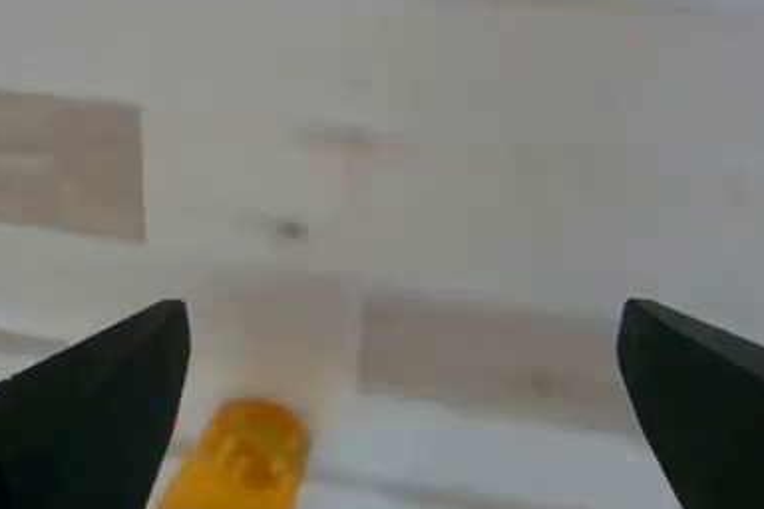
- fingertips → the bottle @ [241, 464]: 12 cm
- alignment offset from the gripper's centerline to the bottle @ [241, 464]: left 4 cm, down 9 cm
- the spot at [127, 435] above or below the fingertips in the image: below
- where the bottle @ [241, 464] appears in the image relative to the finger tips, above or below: below
